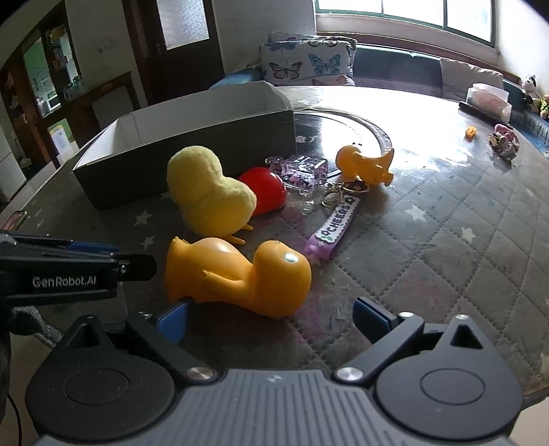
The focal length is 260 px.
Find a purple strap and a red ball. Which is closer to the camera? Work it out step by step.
Purple strap: pixel (335, 229), depth ≈ 20.9 cm
Red ball: pixel (266, 194), depth ≈ 23.8 cm
Compare the depths: 20.9 < 23.8
Closer: purple strap
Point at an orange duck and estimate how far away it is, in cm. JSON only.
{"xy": [236, 276], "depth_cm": 14.6}
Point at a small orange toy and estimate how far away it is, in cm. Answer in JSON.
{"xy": [366, 166], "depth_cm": 23.9}
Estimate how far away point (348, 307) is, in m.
0.17
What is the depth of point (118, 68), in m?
1.76
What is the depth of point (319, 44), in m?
1.29
